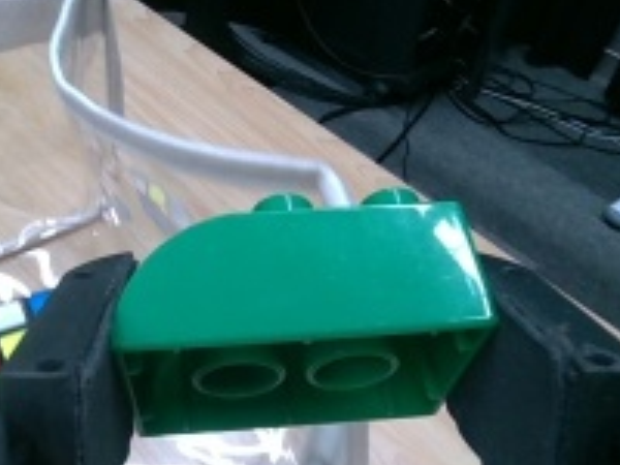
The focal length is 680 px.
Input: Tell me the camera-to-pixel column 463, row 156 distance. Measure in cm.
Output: It's 174.7 cm away.
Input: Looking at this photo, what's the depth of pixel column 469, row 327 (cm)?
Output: It's 7.9 cm away.
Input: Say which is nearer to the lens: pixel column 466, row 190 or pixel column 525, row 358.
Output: It's pixel column 525, row 358.
